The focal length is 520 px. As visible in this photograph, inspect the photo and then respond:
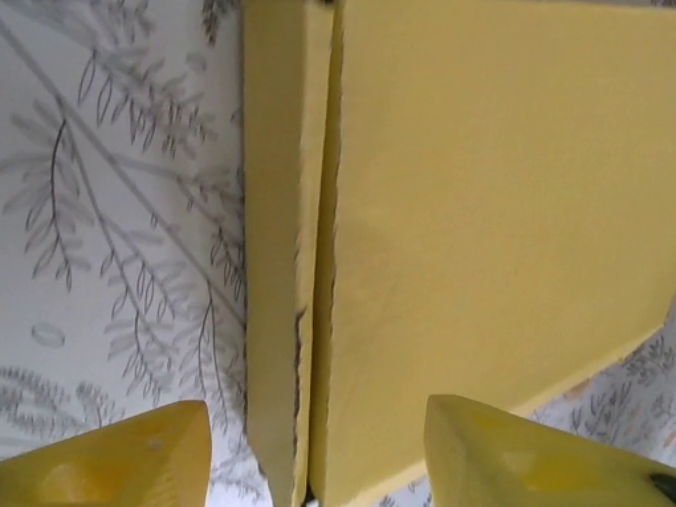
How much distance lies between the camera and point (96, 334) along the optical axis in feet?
0.406

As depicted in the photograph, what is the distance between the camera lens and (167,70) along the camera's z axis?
110mm

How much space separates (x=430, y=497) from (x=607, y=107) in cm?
19.5

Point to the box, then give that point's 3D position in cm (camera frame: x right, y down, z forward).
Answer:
(505, 220), at (4.5, -0.9, 14.2)

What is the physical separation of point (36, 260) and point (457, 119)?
0.099 metres

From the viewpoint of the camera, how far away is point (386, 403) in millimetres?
140

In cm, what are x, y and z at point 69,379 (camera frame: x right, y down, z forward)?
(-6.6, 3.1, 12.4)

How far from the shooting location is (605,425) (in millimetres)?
366

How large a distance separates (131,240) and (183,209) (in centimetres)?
1.4

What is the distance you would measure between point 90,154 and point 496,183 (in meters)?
0.097

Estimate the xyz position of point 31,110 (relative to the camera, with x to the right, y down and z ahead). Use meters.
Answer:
(-0.061, -0.028, 0.097)

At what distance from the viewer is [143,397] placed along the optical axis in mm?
139

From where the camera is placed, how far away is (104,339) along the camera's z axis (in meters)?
0.125

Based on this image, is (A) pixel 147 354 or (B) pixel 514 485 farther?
(A) pixel 147 354

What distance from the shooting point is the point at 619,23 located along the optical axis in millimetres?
144

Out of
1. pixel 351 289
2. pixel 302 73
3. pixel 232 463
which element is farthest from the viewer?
pixel 232 463

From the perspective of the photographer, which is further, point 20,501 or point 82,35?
point 82,35

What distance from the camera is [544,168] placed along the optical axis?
144mm
